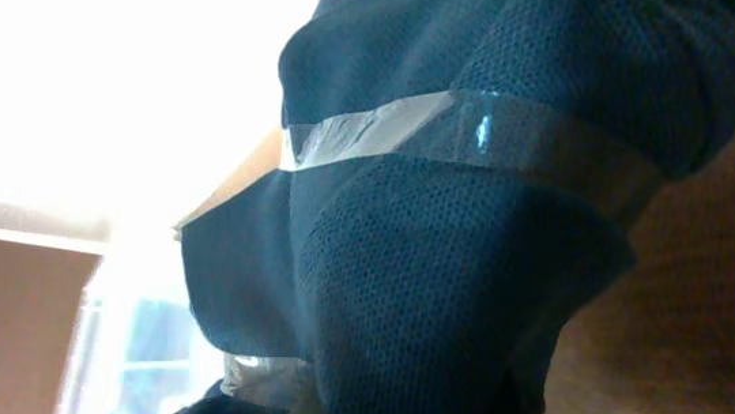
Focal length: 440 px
lens-to-surface at (482, 123) distance:
0.081 m
lens-to-surface at (648, 101) distance:
0.076 m
relative depth the surface at (275, 27) wrt the surface at (353, 266):
0.305 m
the surface at (732, 356) z distance from camera:
0.120 m
the surface at (426, 264) range from camera:
0.074 m
estimated 3D distance, the surface at (624, 40) to the surface at (353, 266):
0.062 m
sensor-to-surface at (624, 40) distance:
0.076 m
